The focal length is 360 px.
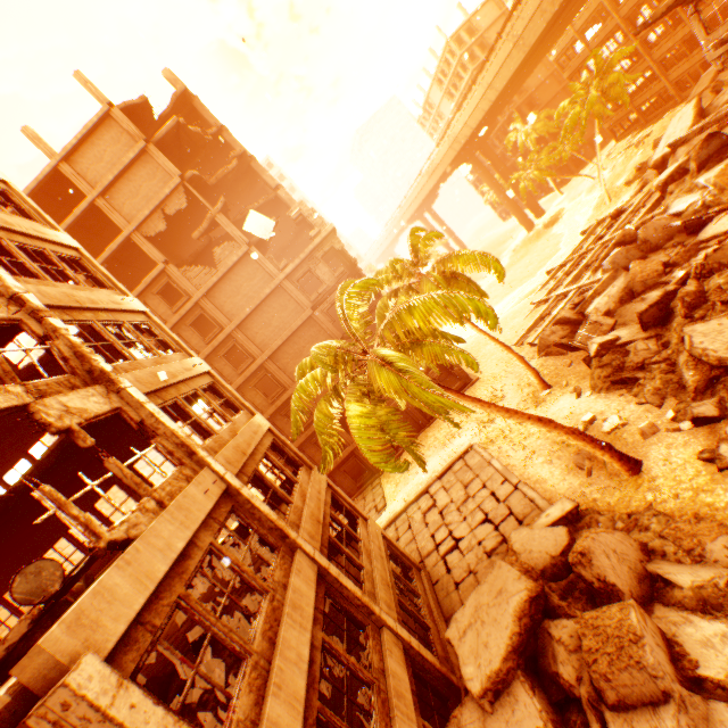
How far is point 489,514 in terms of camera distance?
14594 mm

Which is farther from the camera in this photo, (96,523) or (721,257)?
(721,257)

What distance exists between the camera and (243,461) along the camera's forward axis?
10.1 m

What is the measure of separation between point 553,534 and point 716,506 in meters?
3.84

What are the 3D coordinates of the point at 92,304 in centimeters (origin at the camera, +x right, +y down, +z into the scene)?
(-766, -169, 1028)

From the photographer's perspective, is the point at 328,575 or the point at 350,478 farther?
the point at 350,478

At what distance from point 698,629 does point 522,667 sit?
11.1 feet

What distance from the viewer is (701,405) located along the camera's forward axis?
34.7ft

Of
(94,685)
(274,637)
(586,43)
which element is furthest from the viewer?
(586,43)

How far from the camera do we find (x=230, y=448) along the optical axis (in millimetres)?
10078

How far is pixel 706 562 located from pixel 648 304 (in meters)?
9.98

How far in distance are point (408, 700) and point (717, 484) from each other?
9179mm

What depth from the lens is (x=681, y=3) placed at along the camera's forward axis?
18297mm

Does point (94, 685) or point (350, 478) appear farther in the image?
point (350, 478)

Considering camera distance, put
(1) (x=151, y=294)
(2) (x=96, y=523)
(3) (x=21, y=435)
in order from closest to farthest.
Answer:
(2) (x=96, y=523)
(3) (x=21, y=435)
(1) (x=151, y=294)

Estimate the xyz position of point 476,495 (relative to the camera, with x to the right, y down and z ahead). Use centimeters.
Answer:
(500, 587, 1625)

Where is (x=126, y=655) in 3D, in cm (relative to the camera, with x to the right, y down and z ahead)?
(-292, 359, 448)

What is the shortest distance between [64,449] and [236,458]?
388cm

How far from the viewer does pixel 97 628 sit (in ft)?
14.3

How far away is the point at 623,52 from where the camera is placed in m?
34.4

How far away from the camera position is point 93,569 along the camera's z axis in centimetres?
1384

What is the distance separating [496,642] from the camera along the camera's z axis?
816cm

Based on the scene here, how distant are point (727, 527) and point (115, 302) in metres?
17.5
